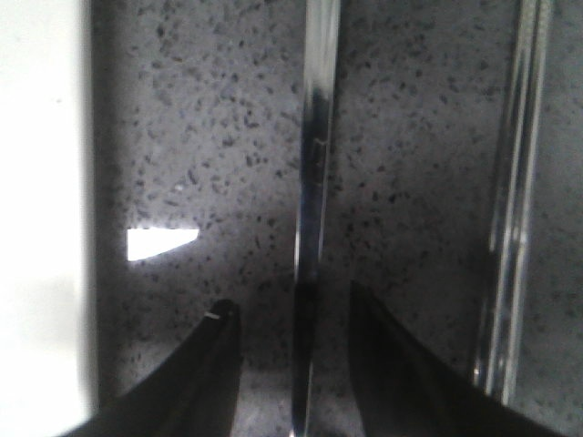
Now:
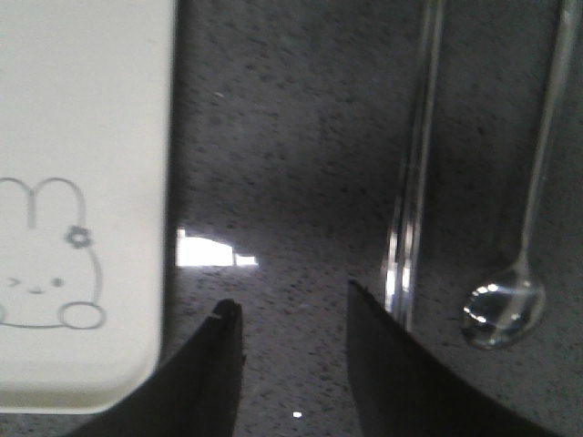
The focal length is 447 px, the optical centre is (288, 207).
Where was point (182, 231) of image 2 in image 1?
hidden
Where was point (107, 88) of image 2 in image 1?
out of view
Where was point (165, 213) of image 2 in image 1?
[97, 382]
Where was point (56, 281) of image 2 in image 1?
out of view
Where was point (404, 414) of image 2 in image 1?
on the gripper
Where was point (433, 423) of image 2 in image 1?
on the gripper
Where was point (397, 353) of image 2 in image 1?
on the gripper
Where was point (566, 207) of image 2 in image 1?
out of view
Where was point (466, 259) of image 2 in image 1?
out of view
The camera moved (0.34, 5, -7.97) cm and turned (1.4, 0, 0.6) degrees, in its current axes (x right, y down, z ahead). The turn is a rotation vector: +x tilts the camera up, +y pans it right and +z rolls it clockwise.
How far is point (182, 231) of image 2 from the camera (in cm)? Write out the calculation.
In image 1: hidden, so can't triangulate
Estimated depth ≈ 20.9 cm
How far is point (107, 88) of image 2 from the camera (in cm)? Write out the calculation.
In image 1: out of view, so can't triangulate
Estimated depth ≈ 20.0 cm
